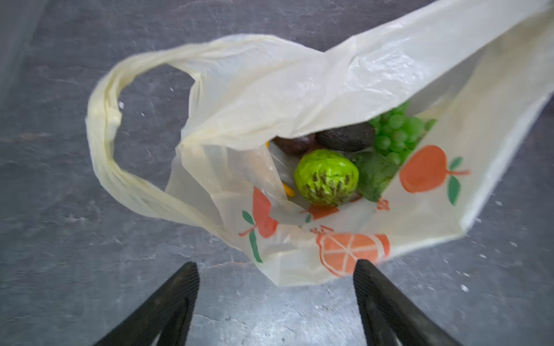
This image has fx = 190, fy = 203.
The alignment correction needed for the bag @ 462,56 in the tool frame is 14 cm right and 9 cm up.
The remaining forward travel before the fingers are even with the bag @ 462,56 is 10 cm.
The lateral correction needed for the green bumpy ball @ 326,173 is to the right.
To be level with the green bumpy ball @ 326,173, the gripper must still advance 13 cm.
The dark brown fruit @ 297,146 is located 19 cm from the end effector's fingertips.
